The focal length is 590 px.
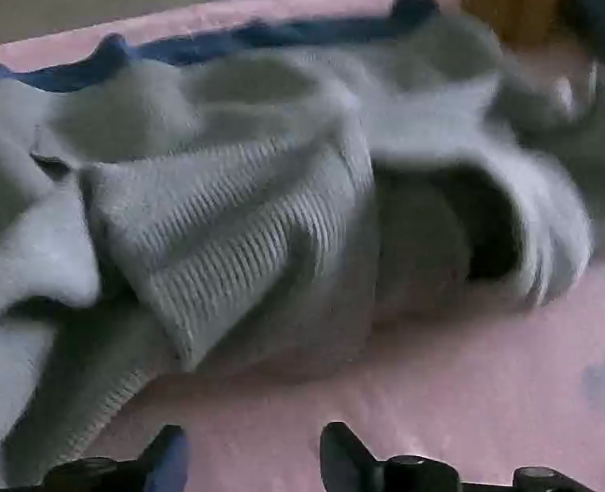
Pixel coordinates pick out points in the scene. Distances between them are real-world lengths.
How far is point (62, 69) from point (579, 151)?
1.217ft

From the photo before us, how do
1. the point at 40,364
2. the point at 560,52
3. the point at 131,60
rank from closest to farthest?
1. the point at 40,364
2. the point at 131,60
3. the point at 560,52

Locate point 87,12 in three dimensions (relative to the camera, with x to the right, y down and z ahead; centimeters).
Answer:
(-58.6, -66.7, 147.9)

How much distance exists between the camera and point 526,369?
24.2 cm

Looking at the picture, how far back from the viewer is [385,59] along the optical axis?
0.422m

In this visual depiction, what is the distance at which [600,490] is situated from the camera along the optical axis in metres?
0.200

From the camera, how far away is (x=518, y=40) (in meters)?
0.462

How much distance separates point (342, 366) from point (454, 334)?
55 mm

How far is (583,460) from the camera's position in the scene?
0.689 ft

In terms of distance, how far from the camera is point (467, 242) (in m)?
0.245

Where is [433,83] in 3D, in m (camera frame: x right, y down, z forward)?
(0.093, -0.115, 0.397)

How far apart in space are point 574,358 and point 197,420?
0.169m

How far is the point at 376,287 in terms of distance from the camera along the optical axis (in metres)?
0.244

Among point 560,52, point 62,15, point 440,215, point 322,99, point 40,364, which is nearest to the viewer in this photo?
point 40,364

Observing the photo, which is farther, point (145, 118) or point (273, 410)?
point (145, 118)

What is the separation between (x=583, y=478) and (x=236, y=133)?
238 millimetres

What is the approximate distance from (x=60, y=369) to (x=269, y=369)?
8.3 centimetres

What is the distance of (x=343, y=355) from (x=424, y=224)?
6.5cm

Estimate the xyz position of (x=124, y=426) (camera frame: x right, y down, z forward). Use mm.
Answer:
(-68, 69, 211)

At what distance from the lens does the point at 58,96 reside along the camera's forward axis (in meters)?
0.367

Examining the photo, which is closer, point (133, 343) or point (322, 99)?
point (133, 343)

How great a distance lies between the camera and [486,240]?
0.249 metres

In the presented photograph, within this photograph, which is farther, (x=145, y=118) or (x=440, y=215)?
(x=145, y=118)
